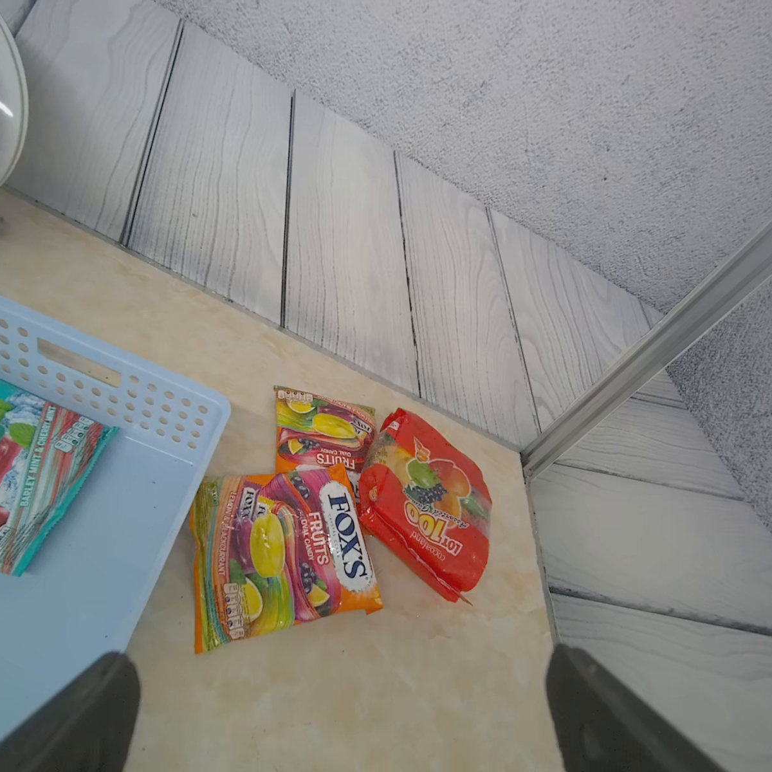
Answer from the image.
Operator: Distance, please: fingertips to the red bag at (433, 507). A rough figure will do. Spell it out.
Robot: three hundred forty-two millimetres
